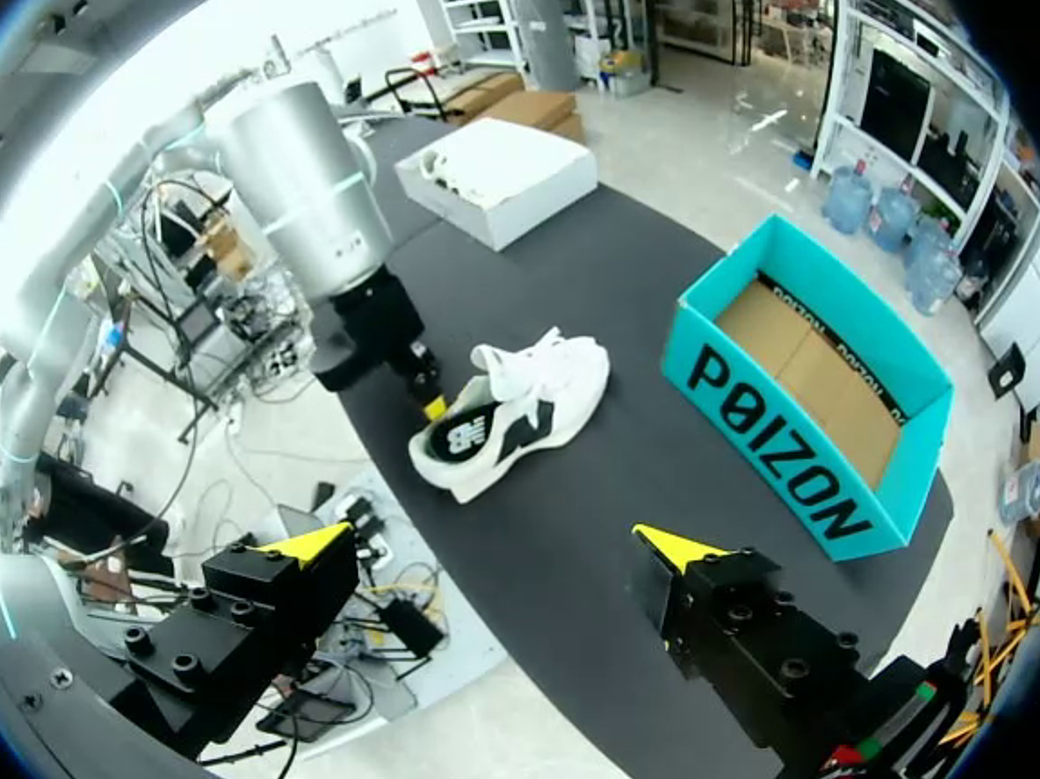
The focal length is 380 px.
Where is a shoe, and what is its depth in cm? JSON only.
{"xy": [534, 396], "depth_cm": 45.2}
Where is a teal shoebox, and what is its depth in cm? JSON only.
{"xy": [791, 355], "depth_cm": 46.9}
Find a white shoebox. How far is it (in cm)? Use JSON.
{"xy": [510, 174], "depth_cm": 66.1}
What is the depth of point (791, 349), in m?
0.472
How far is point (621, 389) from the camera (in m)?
0.525
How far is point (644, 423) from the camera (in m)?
0.494
